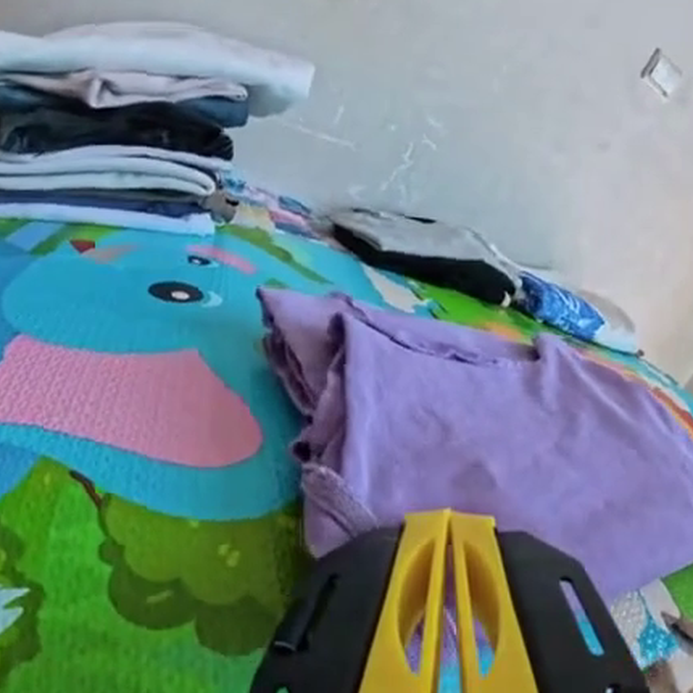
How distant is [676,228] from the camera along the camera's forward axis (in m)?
1.342

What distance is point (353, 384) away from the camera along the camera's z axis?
10.49 inches

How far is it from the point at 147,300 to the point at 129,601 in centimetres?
30.8

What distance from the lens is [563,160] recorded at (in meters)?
1.171

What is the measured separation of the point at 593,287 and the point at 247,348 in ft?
4.511

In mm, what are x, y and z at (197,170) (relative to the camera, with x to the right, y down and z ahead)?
(-202, -242, 606)

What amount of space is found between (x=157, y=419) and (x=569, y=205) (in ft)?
4.301

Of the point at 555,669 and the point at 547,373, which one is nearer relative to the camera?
the point at 555,669

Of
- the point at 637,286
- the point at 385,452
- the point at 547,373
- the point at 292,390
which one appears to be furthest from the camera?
the point at 637,286

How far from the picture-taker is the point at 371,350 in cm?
30.9

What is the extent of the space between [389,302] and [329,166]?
22.89 inches

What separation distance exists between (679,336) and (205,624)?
206.5cm

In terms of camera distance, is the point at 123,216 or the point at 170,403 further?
the point at 123,216

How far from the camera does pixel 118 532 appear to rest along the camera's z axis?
0.198 m

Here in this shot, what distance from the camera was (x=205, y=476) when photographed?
0.248 metres

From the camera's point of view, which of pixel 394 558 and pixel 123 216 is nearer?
pixel 394 558

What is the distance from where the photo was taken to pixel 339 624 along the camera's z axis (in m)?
0.076

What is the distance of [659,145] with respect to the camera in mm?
1174

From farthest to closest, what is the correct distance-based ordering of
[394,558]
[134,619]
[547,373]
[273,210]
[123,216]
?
[273,210] > [123,216] > [547,373] > [134,619] > [394,558]

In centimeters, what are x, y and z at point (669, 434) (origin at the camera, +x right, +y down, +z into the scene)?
(32.1, 6.8, 37.4)

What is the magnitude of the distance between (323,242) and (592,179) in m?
0.873

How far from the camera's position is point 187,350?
36.3cm

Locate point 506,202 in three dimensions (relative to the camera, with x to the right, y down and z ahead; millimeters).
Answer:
(411, -417, 1213)
